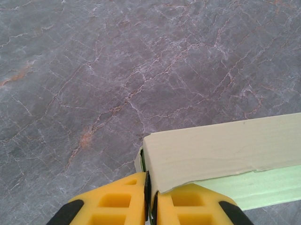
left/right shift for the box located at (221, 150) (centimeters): right: 3.2
